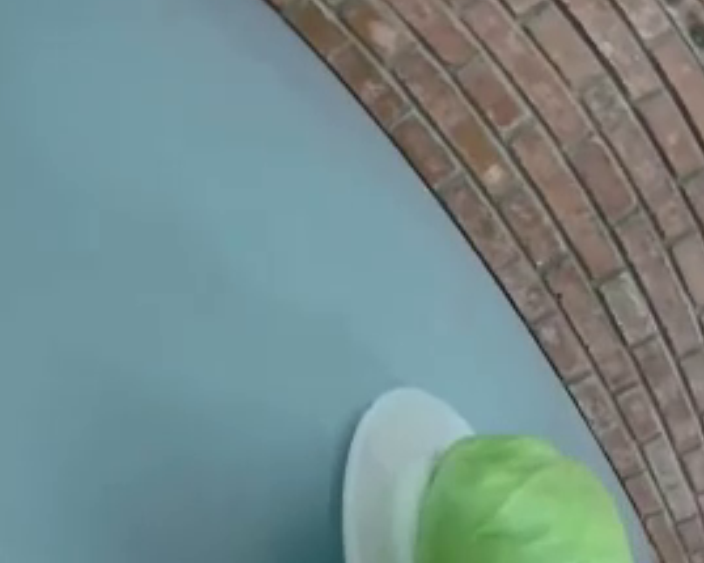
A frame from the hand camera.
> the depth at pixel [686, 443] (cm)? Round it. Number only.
49
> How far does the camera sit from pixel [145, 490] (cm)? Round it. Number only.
8
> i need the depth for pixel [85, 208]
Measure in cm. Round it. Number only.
12
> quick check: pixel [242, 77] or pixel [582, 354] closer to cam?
pixel [242, 77]
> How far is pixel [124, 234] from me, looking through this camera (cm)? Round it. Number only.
13
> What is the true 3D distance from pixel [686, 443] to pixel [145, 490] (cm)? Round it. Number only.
77
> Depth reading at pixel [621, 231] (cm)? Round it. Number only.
49
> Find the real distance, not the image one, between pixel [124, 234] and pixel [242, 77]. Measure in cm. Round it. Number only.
22
